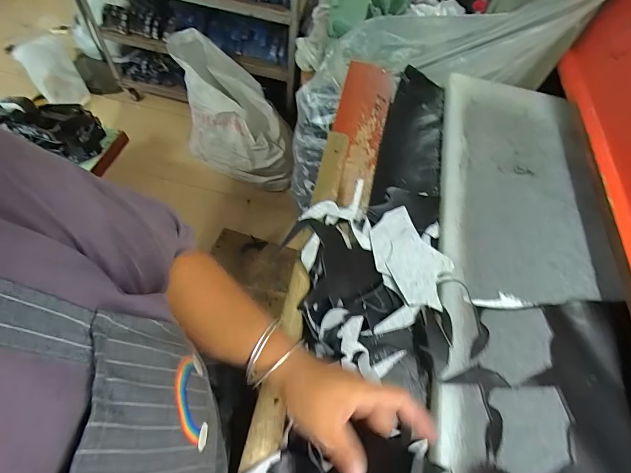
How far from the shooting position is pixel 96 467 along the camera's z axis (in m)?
0.163

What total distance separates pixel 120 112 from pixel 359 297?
75.66 inches

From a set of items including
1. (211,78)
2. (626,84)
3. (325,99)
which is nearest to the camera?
(626,84)

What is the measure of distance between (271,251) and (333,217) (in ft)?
3.232

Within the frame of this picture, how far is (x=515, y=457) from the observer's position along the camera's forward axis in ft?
1.334

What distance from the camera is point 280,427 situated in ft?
1.283

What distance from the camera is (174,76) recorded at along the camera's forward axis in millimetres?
1711

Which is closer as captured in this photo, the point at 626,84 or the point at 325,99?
the point at 626,84

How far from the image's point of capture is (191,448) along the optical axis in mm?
218

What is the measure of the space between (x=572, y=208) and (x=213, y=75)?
1500 mm

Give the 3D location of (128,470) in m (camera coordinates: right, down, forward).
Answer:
(-0.099, 0.125, 0.178)

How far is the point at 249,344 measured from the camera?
34.0 centimetres

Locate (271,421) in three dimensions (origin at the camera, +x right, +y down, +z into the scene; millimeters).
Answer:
(-51, 215, 389)

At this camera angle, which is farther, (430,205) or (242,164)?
(242,164)

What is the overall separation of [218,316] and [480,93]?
758mm

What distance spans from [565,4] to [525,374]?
0.764 meters

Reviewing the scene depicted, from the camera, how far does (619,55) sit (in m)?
0.632

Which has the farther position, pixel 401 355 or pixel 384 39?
pixel 384 39

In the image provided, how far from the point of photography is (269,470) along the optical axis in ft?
1.207

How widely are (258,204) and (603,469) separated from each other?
1623 millimetres

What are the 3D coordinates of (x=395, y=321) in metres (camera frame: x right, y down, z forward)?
(0.121, 0.128, 0.502)

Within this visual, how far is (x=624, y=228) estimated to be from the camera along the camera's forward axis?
530mm

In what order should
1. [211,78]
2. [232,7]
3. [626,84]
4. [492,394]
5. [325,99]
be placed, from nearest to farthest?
[492,394] → [626,84] → [325,99] → [232,7] → [211,78]
